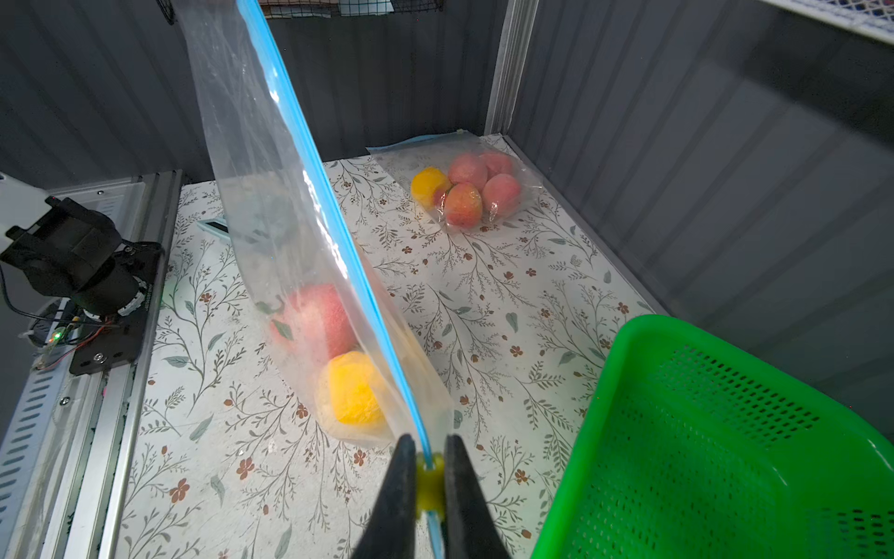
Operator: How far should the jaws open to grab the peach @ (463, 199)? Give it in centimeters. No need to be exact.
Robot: about 6 cm
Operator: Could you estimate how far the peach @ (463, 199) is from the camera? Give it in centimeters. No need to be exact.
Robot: about 53 cm
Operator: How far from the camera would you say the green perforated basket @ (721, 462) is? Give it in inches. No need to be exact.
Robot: about 14 in
